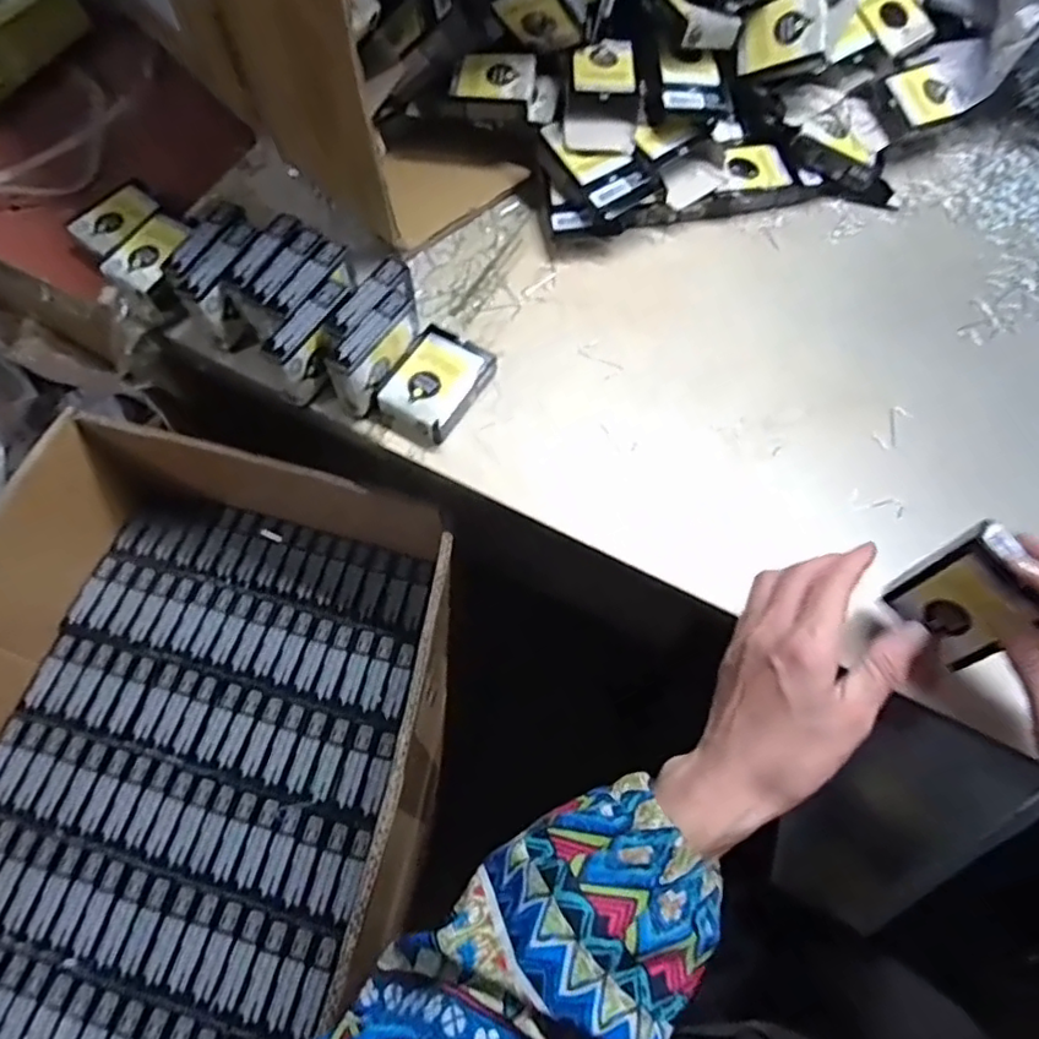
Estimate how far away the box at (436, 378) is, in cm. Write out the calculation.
Edges: (469, 341), (399, 433)
Real size ≈ 8.0 cm
Apparent size = √((469 - 399)² + (433 - 341)²) = 116 px
Focal length ≈ 690 px
Depth = focal length × real size / apparent size = 690 × 8.0 / 116 = 47.6 cm
